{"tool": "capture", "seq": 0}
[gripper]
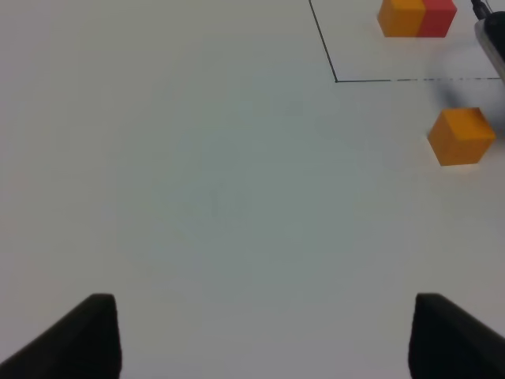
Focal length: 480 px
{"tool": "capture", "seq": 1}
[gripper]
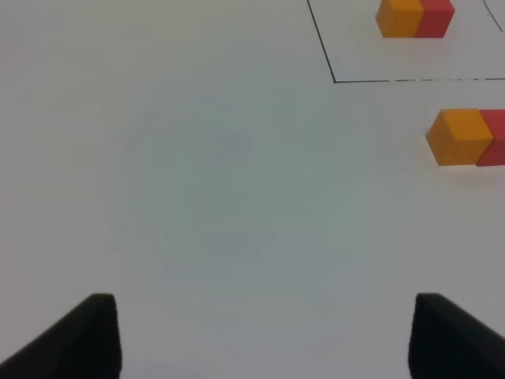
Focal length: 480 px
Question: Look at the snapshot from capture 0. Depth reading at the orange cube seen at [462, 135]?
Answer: 0.370m.

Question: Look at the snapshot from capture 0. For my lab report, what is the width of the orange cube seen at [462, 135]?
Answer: 0.051m.

